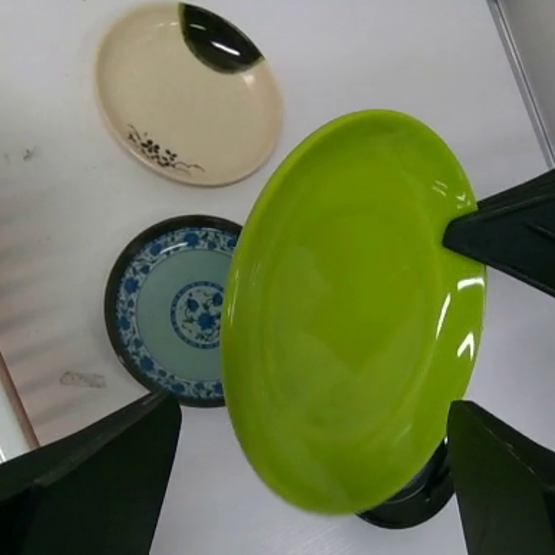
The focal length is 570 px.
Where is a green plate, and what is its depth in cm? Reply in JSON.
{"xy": [353, 320], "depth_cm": 23.1}
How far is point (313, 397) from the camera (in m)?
0.22
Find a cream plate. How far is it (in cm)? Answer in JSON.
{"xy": [187, 91], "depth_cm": 46.1}
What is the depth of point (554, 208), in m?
0.25
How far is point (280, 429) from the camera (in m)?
0.20
